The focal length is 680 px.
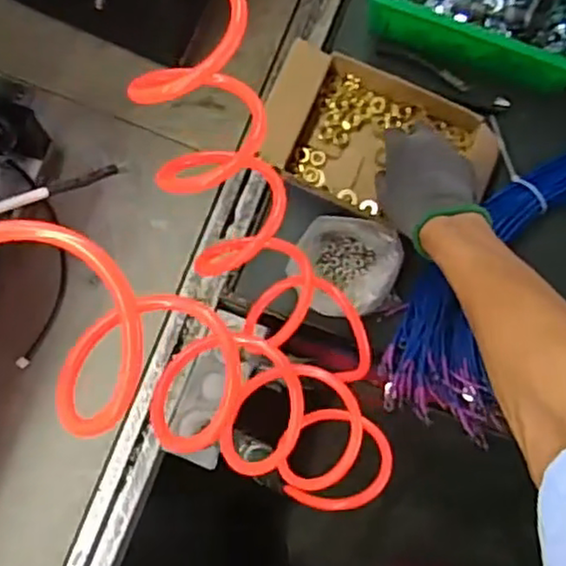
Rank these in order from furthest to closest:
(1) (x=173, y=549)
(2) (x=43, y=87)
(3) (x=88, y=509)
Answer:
(1) (x=173, y=549)
(2) (x=43, y=87)
(3) (x=88, y=509)

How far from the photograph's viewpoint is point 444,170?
594 millimetres

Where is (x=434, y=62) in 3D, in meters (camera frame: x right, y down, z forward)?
(0.164, -0.237, 0.737)

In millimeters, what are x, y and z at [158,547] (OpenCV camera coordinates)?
(-224, 479, 1239)

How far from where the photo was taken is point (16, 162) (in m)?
0.67

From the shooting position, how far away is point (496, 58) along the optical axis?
69.6cm

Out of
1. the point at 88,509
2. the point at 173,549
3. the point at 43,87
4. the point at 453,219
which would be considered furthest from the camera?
the point at 173,549

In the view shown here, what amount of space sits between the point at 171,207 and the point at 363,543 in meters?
1.02

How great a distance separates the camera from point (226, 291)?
69.0 centimetres

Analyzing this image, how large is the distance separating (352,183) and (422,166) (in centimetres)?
12.5

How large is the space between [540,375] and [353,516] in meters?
1.16

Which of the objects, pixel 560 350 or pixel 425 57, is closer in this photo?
pixel 560 350

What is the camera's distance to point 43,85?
735mm

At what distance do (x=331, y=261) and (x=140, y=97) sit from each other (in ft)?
1.16

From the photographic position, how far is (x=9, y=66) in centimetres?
74.4

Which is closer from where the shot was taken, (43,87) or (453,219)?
(453,219)

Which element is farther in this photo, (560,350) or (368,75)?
(368,75)

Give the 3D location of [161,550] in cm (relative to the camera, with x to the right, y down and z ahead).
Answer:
(-21.9, 48.5, 123.6)

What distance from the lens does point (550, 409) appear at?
0.38 metres

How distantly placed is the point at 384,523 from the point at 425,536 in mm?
95

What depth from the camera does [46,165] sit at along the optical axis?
2.328 ft

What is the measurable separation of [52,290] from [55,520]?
0.22 m

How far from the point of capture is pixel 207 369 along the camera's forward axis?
690 millimetres
